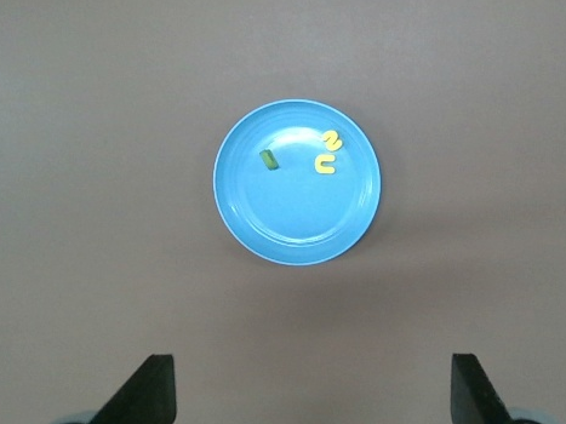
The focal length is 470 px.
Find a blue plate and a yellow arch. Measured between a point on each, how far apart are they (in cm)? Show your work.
Blue plate: at (280, 218), depth ≈ 57.4 cm
Yellow arch: at (326, 164), depth ≈ 56.3 cm
Gap across the image ≈ 8.7 cm
Depth gap = 57.4 − 56.3 = 1.1 cm
Distance = √(gap across the image² + depth gap²) = √(8.7² + 1.1²) = 8.8 cm
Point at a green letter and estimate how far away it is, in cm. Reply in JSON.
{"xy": [268, 159], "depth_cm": 56.0}
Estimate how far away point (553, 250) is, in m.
0.580
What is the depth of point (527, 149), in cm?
56.4
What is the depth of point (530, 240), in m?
0.579
